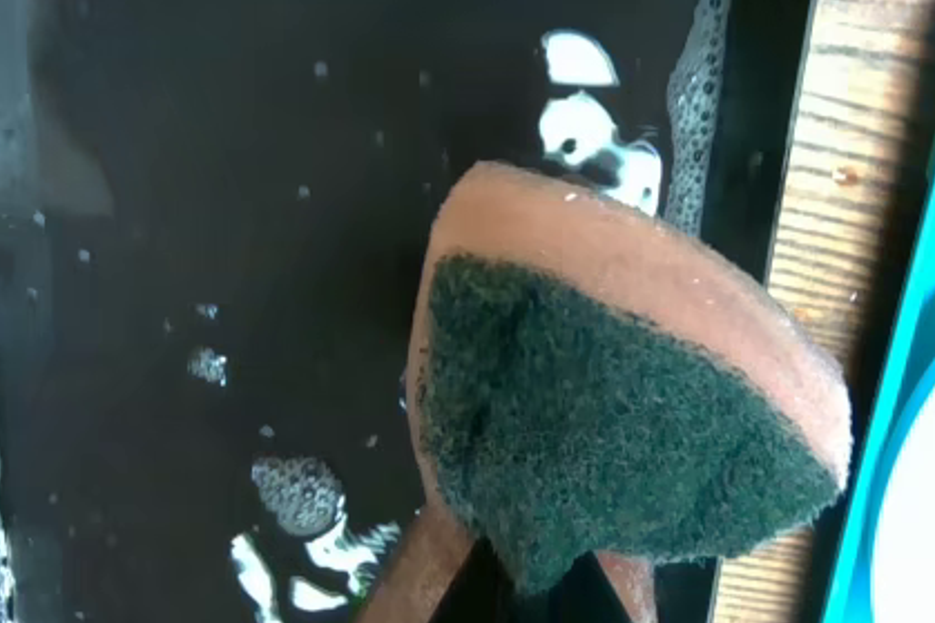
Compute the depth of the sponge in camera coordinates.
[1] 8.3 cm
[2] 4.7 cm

[1] 8.3 cm

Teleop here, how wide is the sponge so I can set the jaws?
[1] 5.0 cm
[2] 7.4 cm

[1] 5.0 cm

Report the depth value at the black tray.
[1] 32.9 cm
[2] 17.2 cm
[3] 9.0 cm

[2] 17.2 cm

